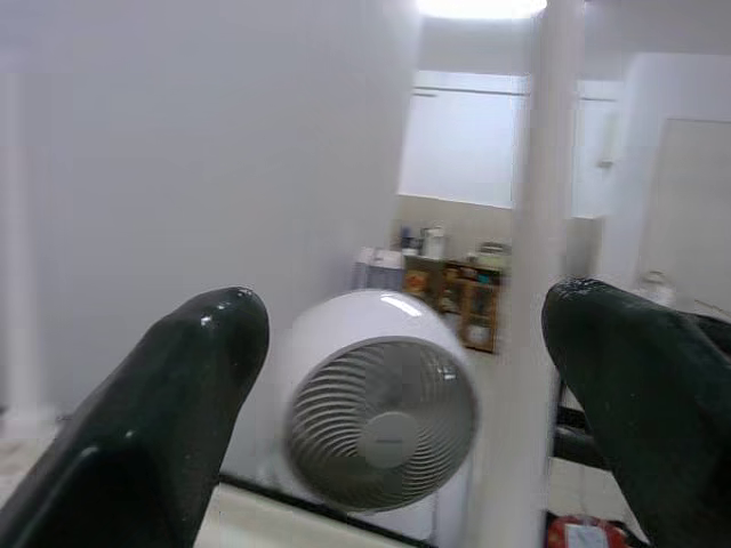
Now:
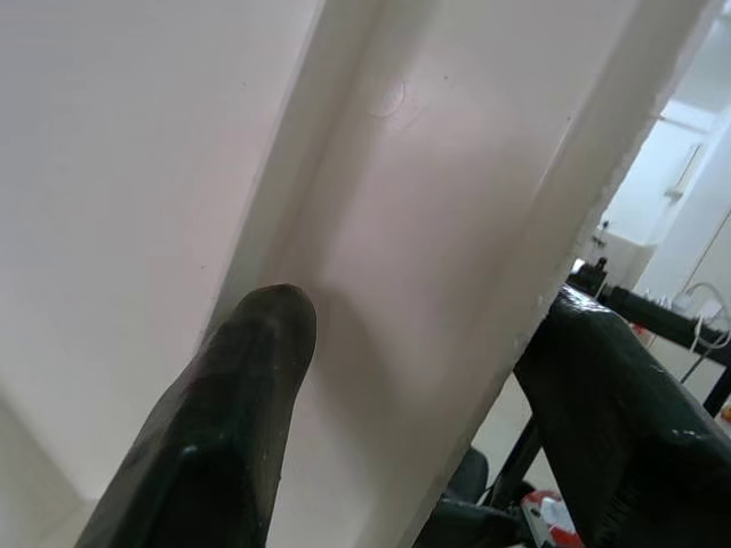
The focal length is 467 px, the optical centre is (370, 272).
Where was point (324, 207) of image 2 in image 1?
out of view
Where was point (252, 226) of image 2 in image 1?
out of view
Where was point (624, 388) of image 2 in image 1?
on the gripper
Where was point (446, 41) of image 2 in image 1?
out of view
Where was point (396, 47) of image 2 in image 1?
out of view
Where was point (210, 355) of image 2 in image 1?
on the gripper
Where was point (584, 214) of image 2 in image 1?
moved
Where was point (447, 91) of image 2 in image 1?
out of view
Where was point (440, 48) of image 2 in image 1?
out of view
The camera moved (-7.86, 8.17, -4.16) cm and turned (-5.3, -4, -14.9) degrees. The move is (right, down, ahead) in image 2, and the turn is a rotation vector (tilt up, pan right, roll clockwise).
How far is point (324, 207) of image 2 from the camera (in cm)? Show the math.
Same point in image 1: out of view, so can't triangulate
Depth ≈ 10.6 cm
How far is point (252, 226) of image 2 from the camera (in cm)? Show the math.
Same point in image 1: out of view, so can't triangulate
Depth ≈ 11.0 cm
